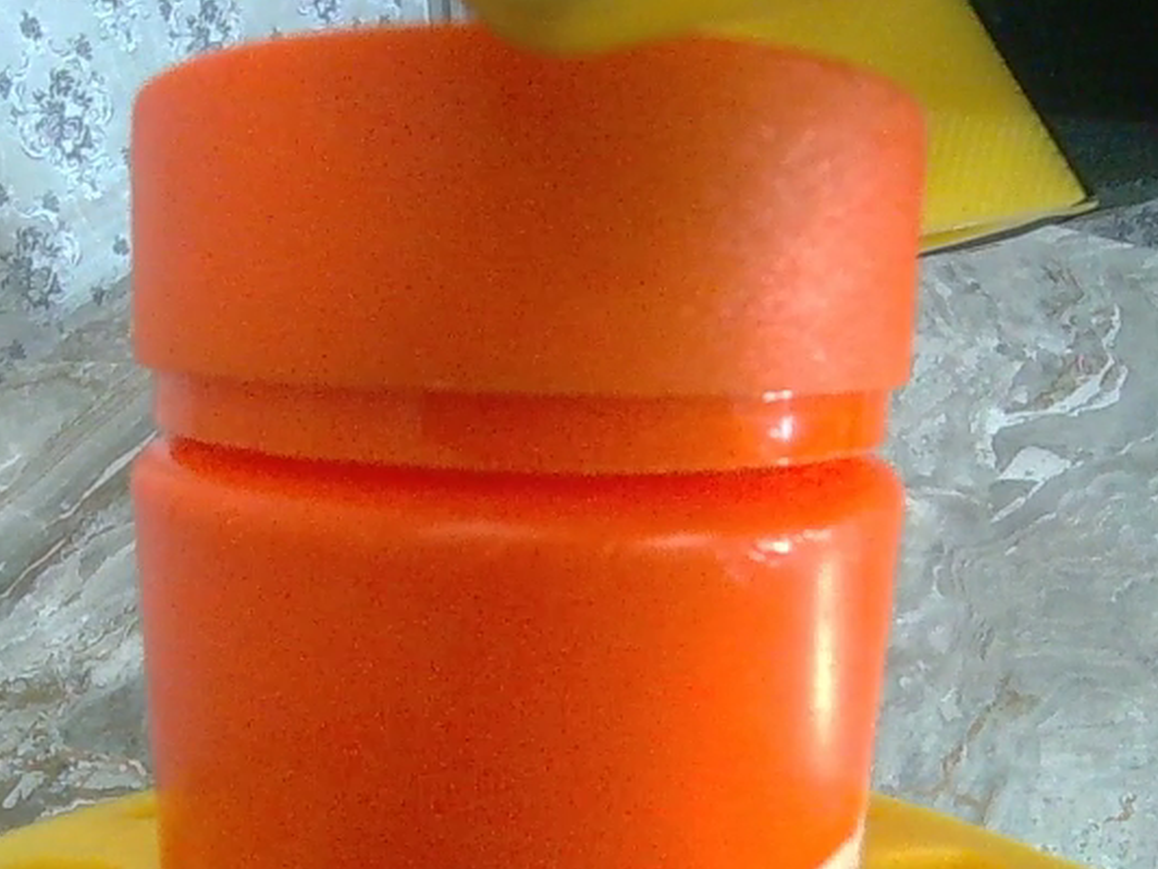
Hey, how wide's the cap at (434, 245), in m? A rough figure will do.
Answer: roughly 0.02m
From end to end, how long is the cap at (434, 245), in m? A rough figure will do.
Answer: Around 0.05m long.
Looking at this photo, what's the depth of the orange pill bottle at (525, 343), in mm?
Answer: Close to 45mm.
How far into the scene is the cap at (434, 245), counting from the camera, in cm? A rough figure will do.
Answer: It's roughly 4cm from the lens.
